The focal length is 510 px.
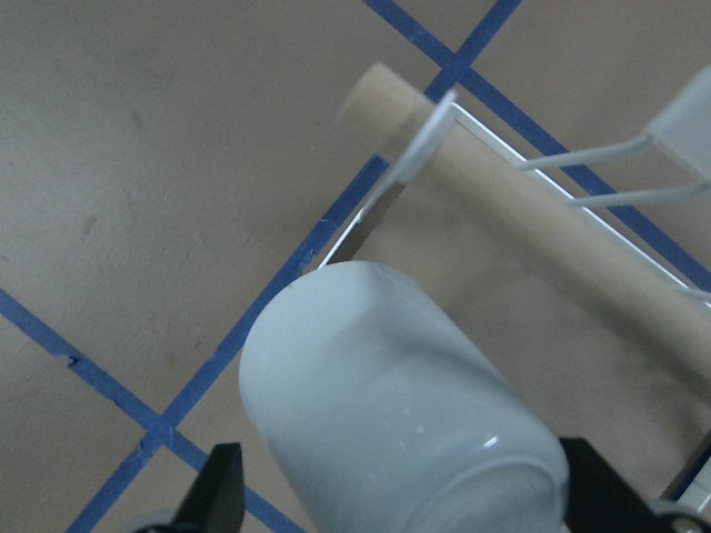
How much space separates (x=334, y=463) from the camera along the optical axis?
13.1cm

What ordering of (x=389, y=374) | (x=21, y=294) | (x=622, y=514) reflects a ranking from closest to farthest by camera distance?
(x=622, y=514), (x=389, y=374), (x=21, y=294)

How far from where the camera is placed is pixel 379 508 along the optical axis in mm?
121

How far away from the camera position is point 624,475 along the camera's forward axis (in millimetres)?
267

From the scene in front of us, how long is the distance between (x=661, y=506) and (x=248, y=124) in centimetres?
28.7

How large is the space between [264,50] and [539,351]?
0.207m

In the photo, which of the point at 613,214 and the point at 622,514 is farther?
the point at 613,214

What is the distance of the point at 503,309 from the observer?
263 mm

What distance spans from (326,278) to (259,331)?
0.029 m

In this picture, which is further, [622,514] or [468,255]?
[468,255]

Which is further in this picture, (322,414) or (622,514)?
(322,414)

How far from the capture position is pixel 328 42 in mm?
258

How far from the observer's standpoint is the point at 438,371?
5.37 inches

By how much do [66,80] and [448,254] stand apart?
0.690 feet

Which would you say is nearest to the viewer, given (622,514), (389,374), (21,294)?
(622,514)

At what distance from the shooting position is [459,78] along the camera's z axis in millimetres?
261

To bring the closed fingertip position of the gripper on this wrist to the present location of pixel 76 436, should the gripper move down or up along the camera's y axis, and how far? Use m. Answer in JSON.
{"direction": "down", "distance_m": 0.028}

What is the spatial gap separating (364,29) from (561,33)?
0.101 meters

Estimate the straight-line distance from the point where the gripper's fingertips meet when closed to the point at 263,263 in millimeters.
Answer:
131

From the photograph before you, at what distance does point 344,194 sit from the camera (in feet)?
0.853

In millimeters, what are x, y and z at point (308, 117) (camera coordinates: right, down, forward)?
(-27, -74, 259)

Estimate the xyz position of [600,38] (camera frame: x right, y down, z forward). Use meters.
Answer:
(0.122, -0.116, 0.263)

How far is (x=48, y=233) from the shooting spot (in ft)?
0.839

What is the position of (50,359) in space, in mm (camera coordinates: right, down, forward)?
(-156, 48, 257)

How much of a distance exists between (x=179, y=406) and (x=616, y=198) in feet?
0.809

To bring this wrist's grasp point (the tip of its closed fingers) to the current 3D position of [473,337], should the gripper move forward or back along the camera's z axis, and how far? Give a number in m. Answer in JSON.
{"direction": "forward", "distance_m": 0.103}

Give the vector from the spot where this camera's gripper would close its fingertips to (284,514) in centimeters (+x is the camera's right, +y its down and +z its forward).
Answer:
(-5.0, 6.9, 10.2)
